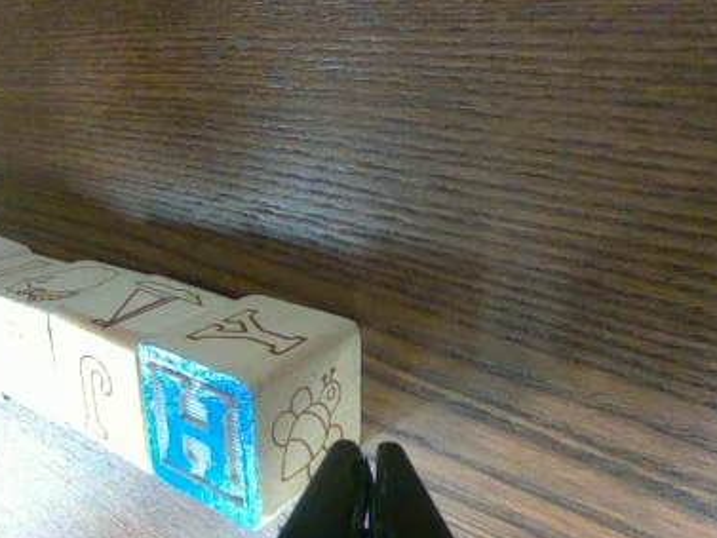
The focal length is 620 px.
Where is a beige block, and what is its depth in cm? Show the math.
Pixel: (143, 305)
Edges: (82, 433), (153, 277)
Size in pixels = √((153 - 82)² + (433 - 277)²) = 171 px
Real size ≈ 3.8 cm
Distance from the camera = focal length · real size / size in pixels = 620 · 3.8 / 171 = 13.8 cm
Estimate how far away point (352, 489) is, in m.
0.08
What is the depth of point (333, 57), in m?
0.11
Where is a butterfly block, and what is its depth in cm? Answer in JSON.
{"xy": [251, 371], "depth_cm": 10.5}
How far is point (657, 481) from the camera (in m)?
0.10
